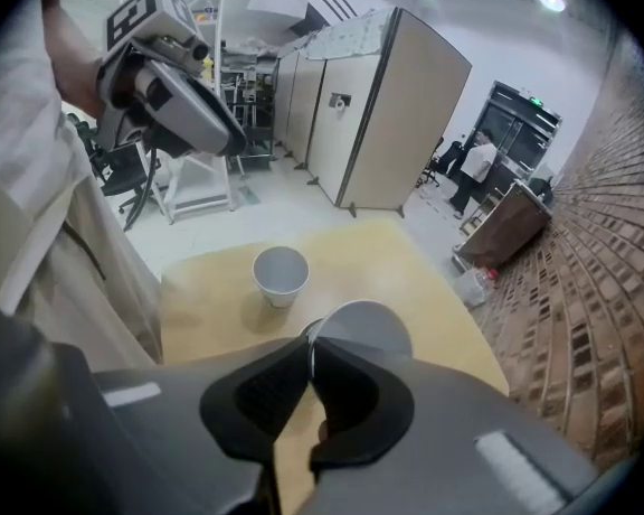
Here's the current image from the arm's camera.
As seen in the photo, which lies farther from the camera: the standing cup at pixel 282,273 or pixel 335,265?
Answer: pixel 335,265
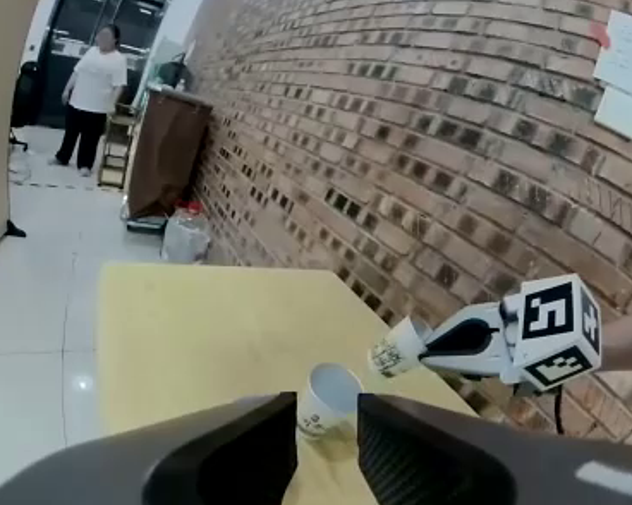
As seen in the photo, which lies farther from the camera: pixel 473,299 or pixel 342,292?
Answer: pixel 342,292
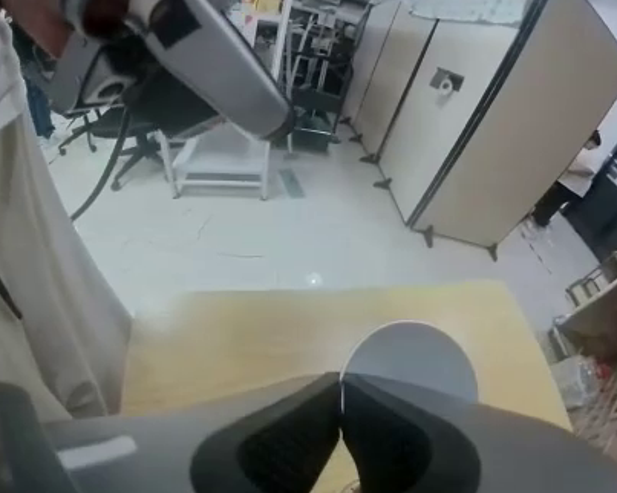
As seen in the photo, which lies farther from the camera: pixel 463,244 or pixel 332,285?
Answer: pixel 463,244
